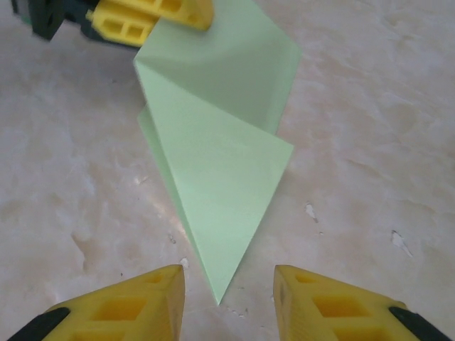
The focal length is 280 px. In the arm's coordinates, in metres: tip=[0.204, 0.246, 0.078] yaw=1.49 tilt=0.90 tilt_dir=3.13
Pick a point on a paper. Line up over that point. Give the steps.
Paper: pixel (217, 84)
Going straight down, the gripper lands at: (238, 290)
Gap right in the image ~ -0.009 m
Gap up in the image ~ 0.112 m
Image right, in the arm's axes = (cos(yaw), sin(yaw)) = (cos(1.49), sin(1.49)) = (0.081, 0.997)
Image up, in the arm's axes = (-sin(yaw), cos(yaw)) = (-0.997, 0.081)
Move = gap right * image right + gap up * image up = -0.009 * (0.081, 0.997) + 0.112 * (-0.997, 0.081) = (-0.112, 0.000) m
New position = tip + move = (0.204, 0.246) + (-0.112, 0.000) = (0.092, 0.246) m
Distance to move = sqrt((-0.112)**2 + 0.000**2) = 0.112 m
Lined up before the move (within 0.02 m)? 0.112 >= 0.02, so no
